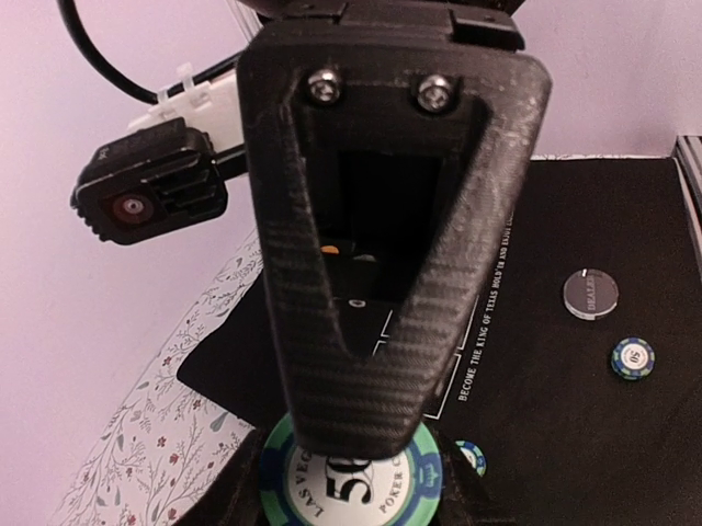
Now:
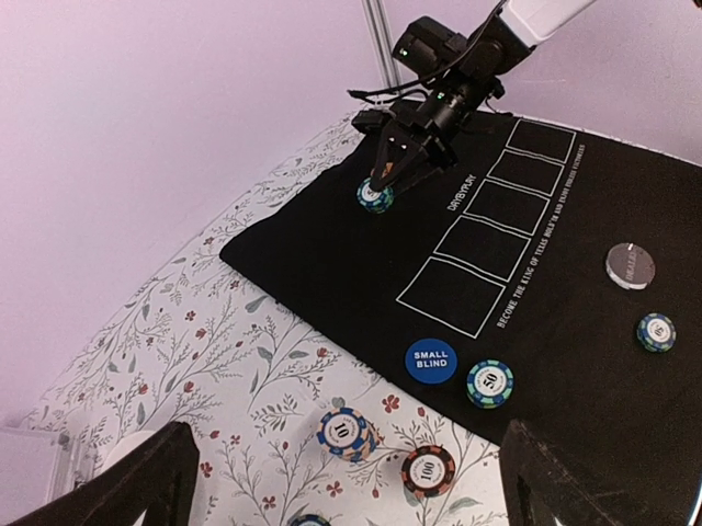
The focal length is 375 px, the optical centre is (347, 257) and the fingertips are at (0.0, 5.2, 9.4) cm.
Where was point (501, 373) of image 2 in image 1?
[469, 452]
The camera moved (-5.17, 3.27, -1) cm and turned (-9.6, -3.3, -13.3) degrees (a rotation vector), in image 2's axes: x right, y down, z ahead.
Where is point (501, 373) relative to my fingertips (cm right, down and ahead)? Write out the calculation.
In image 1: (469, 452)
Lens distortion: too large to triangulate
Estimated depth ≈ 29.0 cm
Right of the camera ≈ 13.1 cm
Down from the camera ≈ 9.8 cm
Offset = (right, down, depth) - fingertips = (13.1, 9.8, 29.0) - (0.0, 5.2, 9.4) = (13.1, 4.6, 19.6) cm
Between the fingers? no
